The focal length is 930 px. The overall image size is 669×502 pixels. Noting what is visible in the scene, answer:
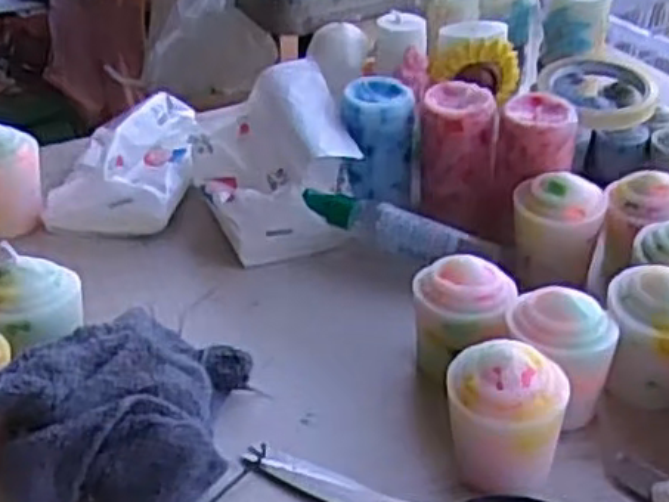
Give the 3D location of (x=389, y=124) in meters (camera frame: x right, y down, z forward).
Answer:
(0.037, -0.086, 0.629)

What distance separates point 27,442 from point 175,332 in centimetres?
14.8

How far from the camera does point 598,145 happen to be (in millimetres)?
698

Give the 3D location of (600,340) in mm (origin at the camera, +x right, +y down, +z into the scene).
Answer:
(137, 46, 474)

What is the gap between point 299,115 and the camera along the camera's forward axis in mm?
625

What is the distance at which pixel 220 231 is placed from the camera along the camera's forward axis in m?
0.656

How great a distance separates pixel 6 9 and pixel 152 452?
1.160 m

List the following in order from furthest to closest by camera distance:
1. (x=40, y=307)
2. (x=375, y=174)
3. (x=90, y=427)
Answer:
(x=375, y=174) → (x=40, y=307) → (x=90, y=427)

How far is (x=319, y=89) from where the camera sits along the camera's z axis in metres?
0.656

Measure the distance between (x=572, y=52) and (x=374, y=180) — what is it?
0.723 ft

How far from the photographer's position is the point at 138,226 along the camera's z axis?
2.126ft

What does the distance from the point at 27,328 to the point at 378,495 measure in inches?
8.12

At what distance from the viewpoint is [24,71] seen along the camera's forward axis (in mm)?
1440

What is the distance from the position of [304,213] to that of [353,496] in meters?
0.217

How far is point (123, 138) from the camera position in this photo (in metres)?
0.660

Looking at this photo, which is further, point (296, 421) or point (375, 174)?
point (375, 174)

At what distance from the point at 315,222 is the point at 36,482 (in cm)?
25.6

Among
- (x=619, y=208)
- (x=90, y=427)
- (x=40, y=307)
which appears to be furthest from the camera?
(x=619, y=208)

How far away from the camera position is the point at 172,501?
0.448 metres

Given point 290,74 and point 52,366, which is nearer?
point 52,366

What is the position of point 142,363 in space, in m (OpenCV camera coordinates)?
(-0.096, 0.056, 0.466)

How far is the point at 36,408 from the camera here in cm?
43.8

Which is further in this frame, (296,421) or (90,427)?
(296,421)
